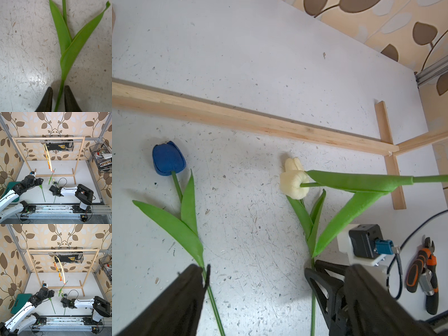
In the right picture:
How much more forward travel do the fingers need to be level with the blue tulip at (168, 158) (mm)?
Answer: 159 millimetres
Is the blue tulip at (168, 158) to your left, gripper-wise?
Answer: Yes
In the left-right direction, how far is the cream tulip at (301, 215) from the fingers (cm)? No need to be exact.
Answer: 4 centimetres to the right
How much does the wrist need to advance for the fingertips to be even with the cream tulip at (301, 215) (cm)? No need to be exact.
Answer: 20 centimetres
